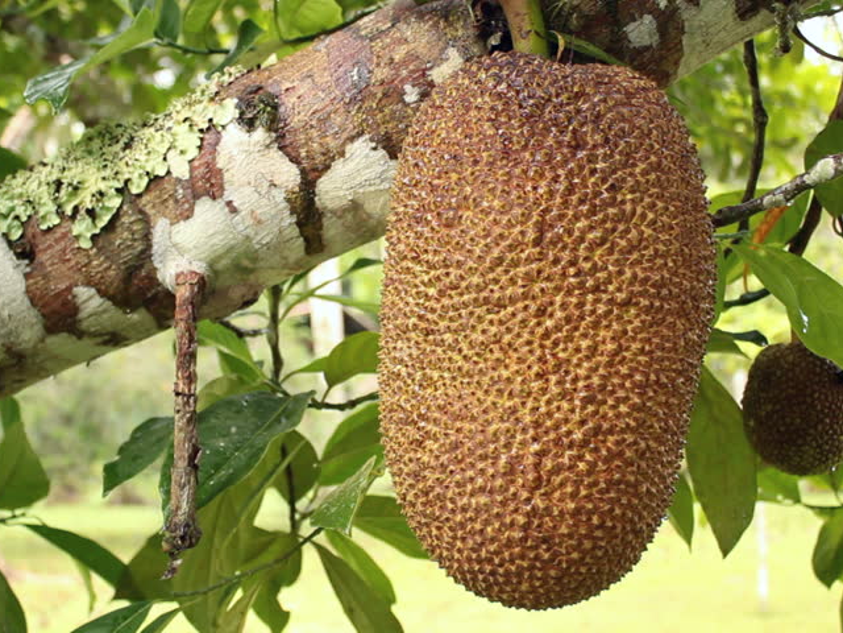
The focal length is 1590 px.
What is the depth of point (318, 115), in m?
1.01
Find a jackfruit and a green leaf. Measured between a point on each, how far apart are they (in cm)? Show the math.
Jackfruit: pixel (540, 322), depth ≈ 84.7 cm
Green leaf: pixel (721, 463), depth ≈ 116.7 cm
Difference across the image ≈ 19.6 cm
Depth difference = 116.7 − 84.7 = 32.0 cm
Straight-line distance = √(difference across the image² + depth difference²) = √(19.6² + 32.0²) = 37.5 cm
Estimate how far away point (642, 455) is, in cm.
84.9
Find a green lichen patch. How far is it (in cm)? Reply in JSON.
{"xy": [102, 169], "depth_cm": 107.2}
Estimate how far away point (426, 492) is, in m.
0.87
